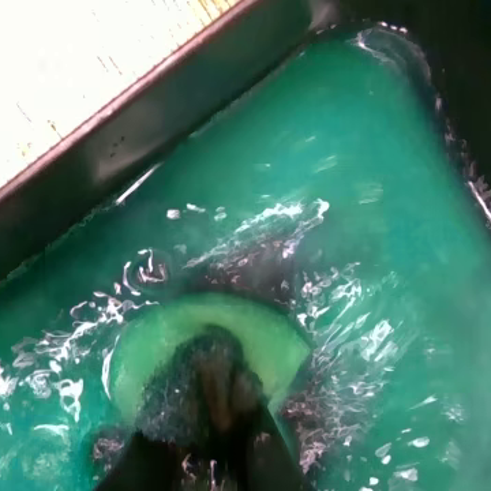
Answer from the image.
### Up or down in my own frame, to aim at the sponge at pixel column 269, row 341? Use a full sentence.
For pointing at the sponge at pixel column 269, row 341, the required shift in the wrist image is up.

